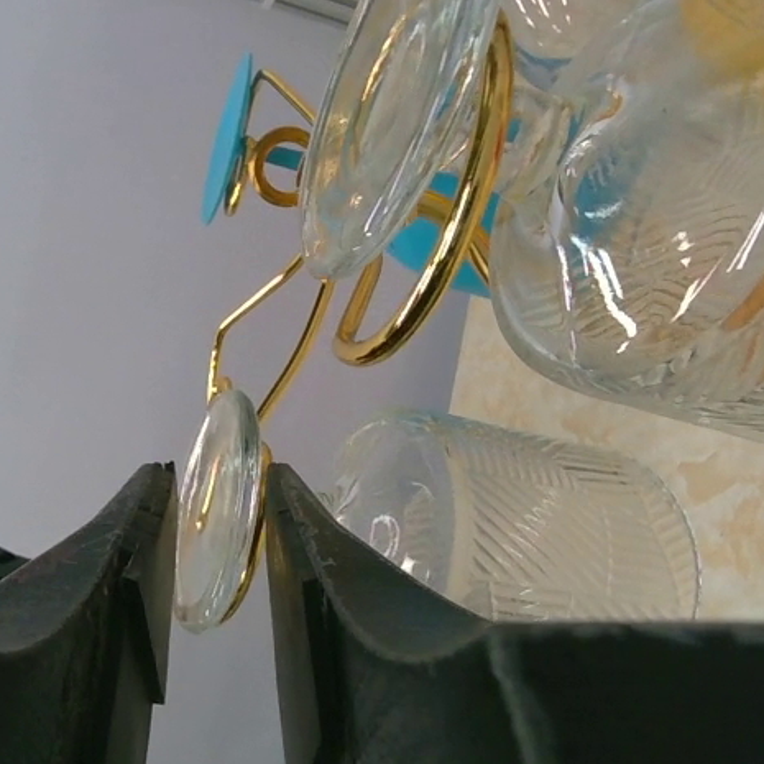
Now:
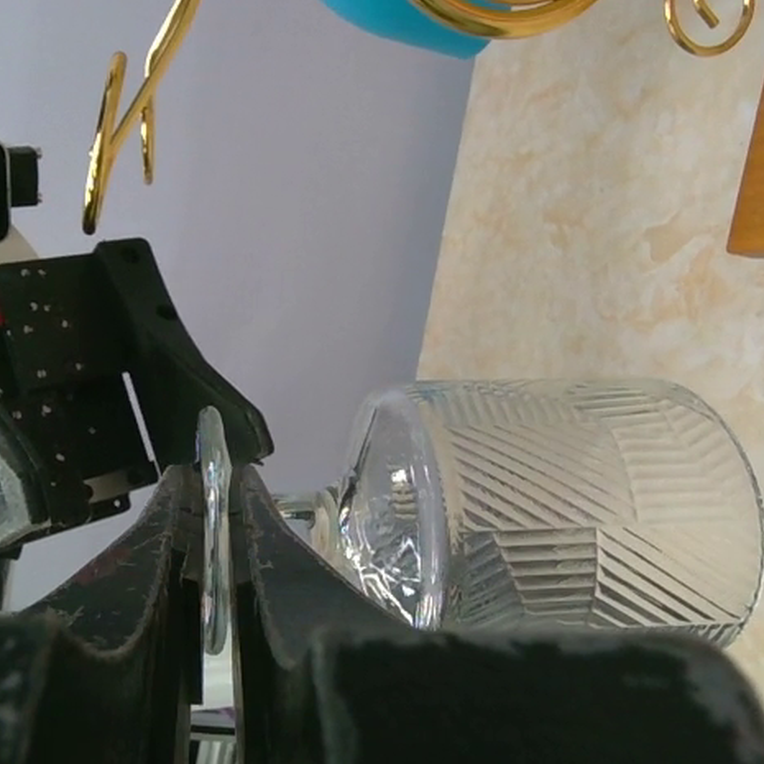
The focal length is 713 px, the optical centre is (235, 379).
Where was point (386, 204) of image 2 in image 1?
[391, 381]
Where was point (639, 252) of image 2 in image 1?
[674, 484]
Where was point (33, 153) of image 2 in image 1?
moved
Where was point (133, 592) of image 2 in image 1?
on the gripper
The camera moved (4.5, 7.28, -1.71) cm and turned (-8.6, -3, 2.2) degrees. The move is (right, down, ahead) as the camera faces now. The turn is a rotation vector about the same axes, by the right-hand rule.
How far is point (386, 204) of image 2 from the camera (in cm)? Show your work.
Same point in image 1: (391, 381)
Lens distortion: small
Corrected for the turn = (391, 381) rotated by (8.6, 3, -2.2) degrees = (431, 266)
Parallax in y = 266 − 204 = 62 px
Pixels from centre = 266 − 379 = -113 px
Depth = (focal length × move down − pixels from centre × move ahead) ÷ parallax = (713 × 7.28 − (-113) × (-1.71)) ÷ 62 = (5190.64 − 193.23) ÷ 62 = 4997.41 ÷ 62 = 80.6 cm
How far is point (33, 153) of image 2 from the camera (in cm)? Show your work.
Same point in image 1: it moved, so can't triangulate
Depth by eye ≈ 28.0 cm
